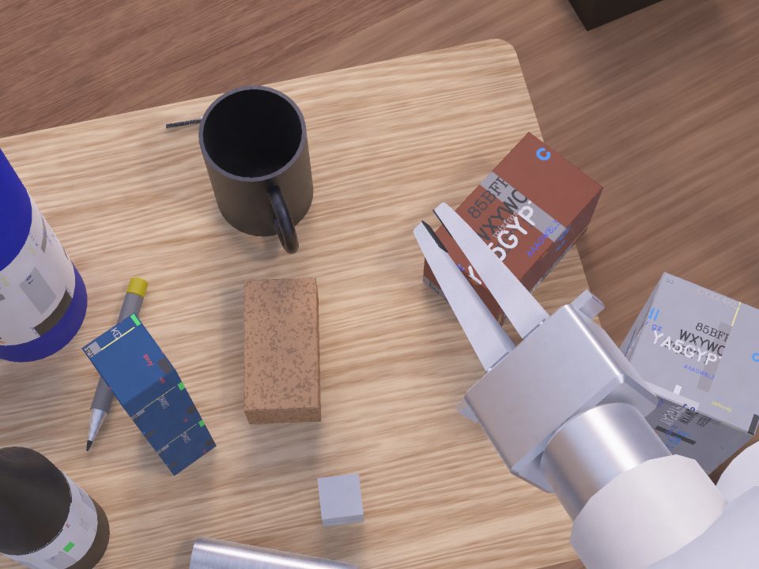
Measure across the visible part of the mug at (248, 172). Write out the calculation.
True size ~ 7.1 cm
Edges: (209, 177), (310, 165)
Size in pixels = sqrt((310 - 209)**2 + (177 - 165)**2) = 102 px
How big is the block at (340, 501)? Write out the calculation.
True size ~ 3.2 cm
Edges: (337, 475), (343, 523)
Size in pixels = sqrt((343 - 337)**2 + (523 - 475)**2) = 48 px
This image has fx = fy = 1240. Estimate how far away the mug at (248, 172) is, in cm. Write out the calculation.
Distance from the camera = focal length * true size / size in pixels = 1240 * 7.1 / 102 = 86.3 cm
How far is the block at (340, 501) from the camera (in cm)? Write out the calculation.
Distance from the camera = focal length * true size / size in pixels = 1240 * 3.2 / 48 = 82.7 cm
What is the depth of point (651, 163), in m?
0.95
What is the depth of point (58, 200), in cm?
94.5
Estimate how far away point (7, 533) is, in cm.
70.3
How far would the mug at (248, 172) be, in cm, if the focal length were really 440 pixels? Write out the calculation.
Distance from the camera = focal length * true size / size in pixels = 440 * 7.1 / 102 = 30.6 cm
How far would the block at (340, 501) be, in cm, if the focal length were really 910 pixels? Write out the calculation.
Distance from the camera = focal length * true size / size in pixels = 910 * 3.2 / 48 = 60.7 cm
